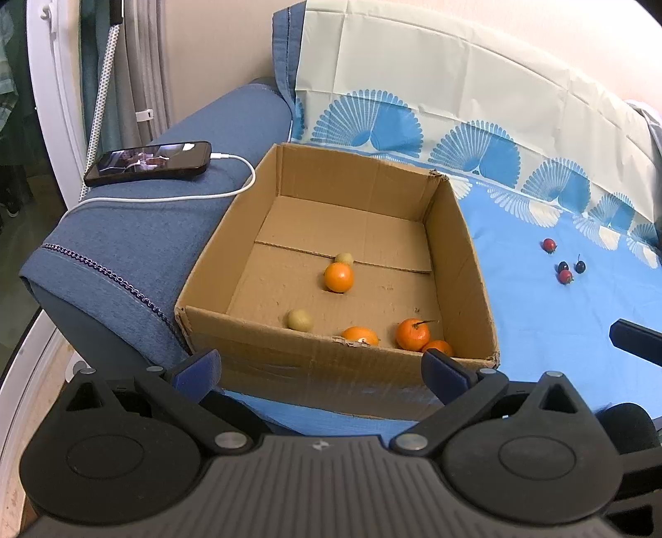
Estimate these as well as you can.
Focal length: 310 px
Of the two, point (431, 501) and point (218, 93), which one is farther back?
point (218, 93)
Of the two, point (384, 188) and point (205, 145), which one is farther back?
point (384, 188)
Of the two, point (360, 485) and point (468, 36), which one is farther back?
point (468, 36)
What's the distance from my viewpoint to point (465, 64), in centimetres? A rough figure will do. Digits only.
55
